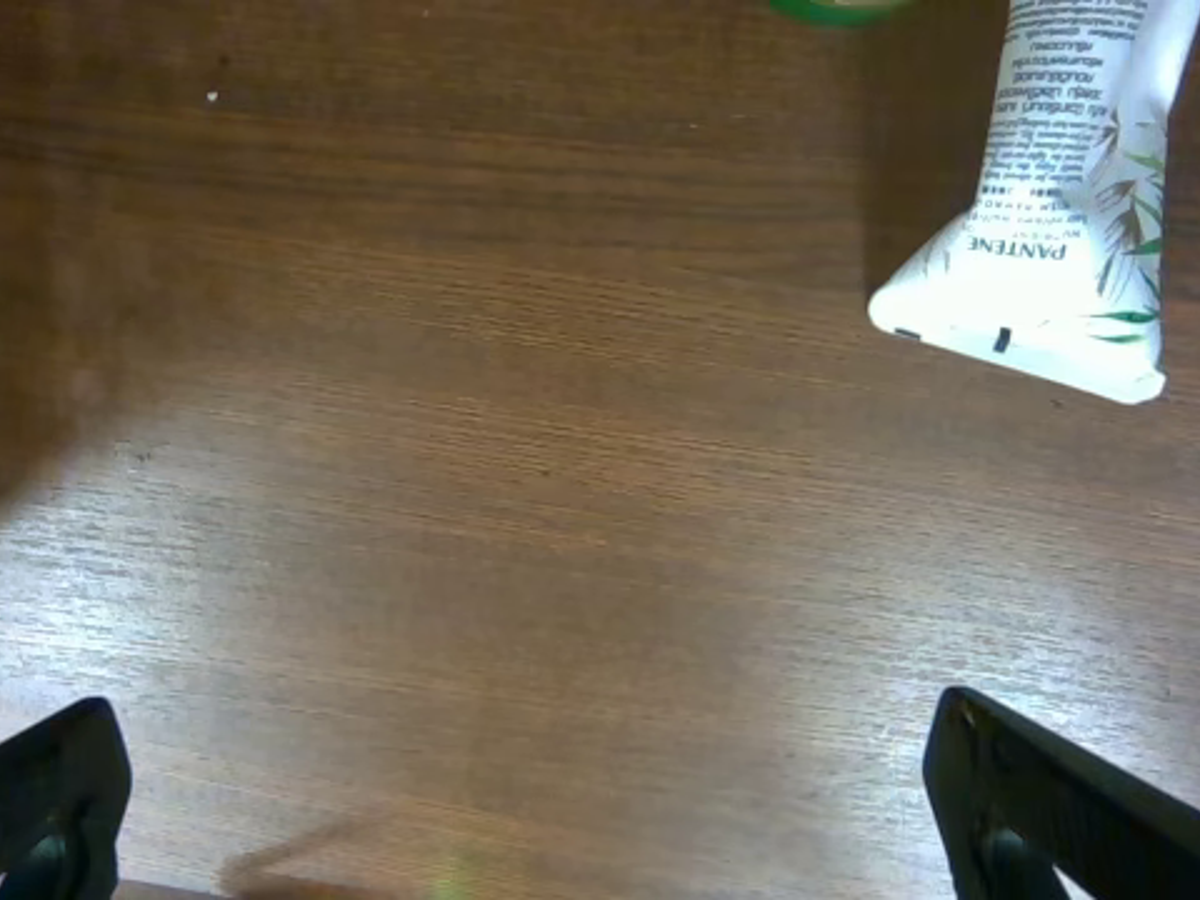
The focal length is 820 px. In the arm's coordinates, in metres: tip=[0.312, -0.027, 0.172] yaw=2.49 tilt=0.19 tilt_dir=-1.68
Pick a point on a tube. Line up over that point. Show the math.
Tube: at (1026, 288)
Where the gripper would land: (584, 393)
Error right in the picture ~ 0.113 m
Error up in the picture ~ 0.040 m
Picture right, in the arm's axes = (cos(yaw), sin(yaw)) = (cos(2.49), sin(2.49)) = (-0.795, 0.606)
Picture up, in the arm's axes = (-sin(yaw), cos(yaw)) = (-0.606, -0.795)
Move = error right * picture right + error up * picture up = 0.113 * (-0.795, 0.606) + 0.040 * (-0.606, -0.795) = (-0.114, 0.037) m
New position = tip + move = (0.312, -0.027) + (-0.114, 0.037) = (0.198, 0.010) m
Length of the move = sqrt((-0.114)**2 + 0.037**2) = 0.120 m
Lined up to begin with (within 0.02 m)? 0.120 >= 0.02, so no
